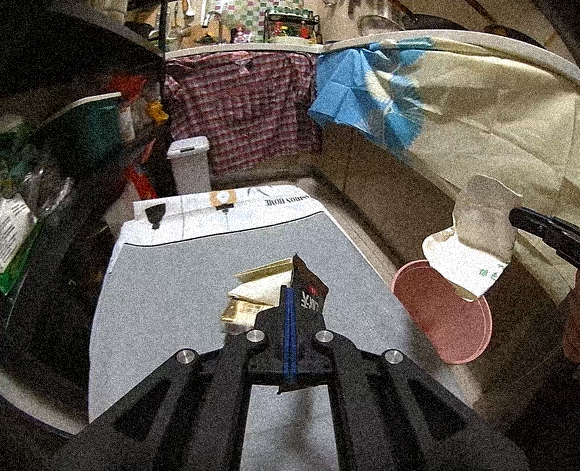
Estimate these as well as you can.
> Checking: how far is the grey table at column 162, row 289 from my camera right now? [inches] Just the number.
11.8
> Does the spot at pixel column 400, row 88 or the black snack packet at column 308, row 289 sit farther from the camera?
spot at pixel column 400, row 88
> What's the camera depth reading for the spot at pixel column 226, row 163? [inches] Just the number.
43.9
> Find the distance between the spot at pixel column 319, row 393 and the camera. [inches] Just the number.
7.9
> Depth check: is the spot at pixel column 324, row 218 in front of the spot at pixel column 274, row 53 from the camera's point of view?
yep
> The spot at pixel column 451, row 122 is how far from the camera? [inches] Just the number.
14.8
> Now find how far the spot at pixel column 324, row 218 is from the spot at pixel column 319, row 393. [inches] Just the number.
13.0
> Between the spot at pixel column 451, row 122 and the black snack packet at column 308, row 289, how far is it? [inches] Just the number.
21.0
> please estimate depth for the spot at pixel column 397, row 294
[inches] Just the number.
17.1
